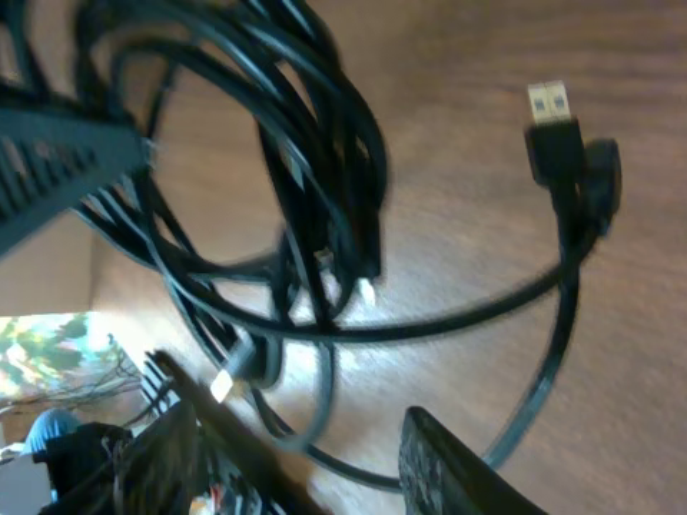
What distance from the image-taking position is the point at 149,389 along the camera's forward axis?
0.584m

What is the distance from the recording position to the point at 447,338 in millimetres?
286

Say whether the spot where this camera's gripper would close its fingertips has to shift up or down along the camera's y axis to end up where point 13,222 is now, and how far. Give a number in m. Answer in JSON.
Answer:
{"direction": "up", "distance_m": 0.046}

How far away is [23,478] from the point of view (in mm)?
331

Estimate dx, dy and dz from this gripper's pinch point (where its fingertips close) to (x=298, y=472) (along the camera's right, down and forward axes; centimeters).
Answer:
(-3.0, 14.8, 29.6)

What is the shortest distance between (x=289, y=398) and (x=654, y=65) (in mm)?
332

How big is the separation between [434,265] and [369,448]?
141 mm

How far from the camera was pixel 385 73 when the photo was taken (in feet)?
1.063

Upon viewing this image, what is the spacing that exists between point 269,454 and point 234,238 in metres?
0.211

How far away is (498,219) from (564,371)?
84mm

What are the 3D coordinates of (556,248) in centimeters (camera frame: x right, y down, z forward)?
(10.5, -0.5, 24.1)

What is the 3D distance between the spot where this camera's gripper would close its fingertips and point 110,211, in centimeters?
12.1

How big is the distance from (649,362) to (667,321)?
0.020 metres

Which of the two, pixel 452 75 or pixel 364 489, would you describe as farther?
pixel 364 489

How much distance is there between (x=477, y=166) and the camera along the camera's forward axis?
27.3cm

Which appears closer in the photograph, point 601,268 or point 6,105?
point 6,105

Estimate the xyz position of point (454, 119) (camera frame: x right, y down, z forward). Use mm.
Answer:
(66, -83, 285)

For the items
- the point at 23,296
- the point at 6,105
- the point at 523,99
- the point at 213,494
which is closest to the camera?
the point at 6,105

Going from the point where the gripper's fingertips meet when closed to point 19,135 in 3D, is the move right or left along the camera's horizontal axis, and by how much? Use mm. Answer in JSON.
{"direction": "left", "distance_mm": 95}

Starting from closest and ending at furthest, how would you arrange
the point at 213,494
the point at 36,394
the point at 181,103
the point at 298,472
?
the point at 298,472 < the point at 213,494 < the point at 181,103 < the point at 36,394

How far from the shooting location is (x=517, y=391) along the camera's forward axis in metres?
0.255

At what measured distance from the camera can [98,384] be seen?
2612 millimetres

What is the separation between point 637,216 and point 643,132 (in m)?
0.037

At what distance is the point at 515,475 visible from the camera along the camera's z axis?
255mm

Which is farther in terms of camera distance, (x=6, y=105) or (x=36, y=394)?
(x=36, y=394)

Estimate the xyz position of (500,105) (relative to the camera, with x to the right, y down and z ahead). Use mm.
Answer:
(86, -84, 264)

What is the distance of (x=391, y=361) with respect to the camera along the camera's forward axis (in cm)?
31.8
